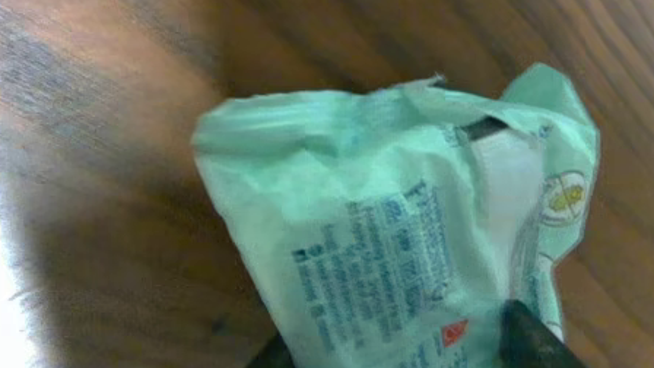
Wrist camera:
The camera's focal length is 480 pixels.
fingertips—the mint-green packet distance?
3.9 cm
